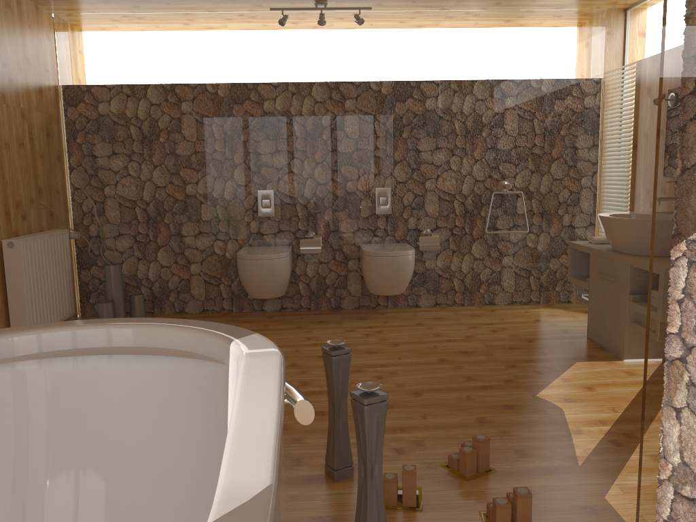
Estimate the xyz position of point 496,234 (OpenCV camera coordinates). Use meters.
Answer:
(1.14, -0.21, 4.62)

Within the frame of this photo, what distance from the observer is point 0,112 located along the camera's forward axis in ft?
11.6

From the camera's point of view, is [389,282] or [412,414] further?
[389,282]

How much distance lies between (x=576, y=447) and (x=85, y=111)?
12.8 feet

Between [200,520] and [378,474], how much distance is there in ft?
1.66

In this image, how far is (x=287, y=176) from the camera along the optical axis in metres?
4.49

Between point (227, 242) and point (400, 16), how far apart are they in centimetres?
208

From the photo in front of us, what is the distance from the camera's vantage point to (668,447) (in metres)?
1.54

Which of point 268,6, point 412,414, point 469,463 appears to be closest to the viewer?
point 469,463

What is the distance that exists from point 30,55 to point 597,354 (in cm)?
399

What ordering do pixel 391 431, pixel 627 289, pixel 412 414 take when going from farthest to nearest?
1. pixel 627 289
2. pixel 412 414
3. pixel 391 431

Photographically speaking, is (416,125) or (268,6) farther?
(416,125)

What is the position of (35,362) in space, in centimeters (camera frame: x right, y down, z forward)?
(-73, 24, 140)

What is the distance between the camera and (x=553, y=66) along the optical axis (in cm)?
446

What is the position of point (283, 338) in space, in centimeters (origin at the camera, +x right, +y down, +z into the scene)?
(-42, 50, 389)

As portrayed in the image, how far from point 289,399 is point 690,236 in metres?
1.01

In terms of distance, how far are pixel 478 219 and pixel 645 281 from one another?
5.12ft

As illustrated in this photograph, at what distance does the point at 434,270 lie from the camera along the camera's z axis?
464 cm

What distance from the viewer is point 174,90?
437 centimetres

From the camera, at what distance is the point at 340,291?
15.2 ft

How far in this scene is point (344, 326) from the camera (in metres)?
4.15

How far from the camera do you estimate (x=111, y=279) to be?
13.6 feet

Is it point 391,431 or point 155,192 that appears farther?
point 155,192
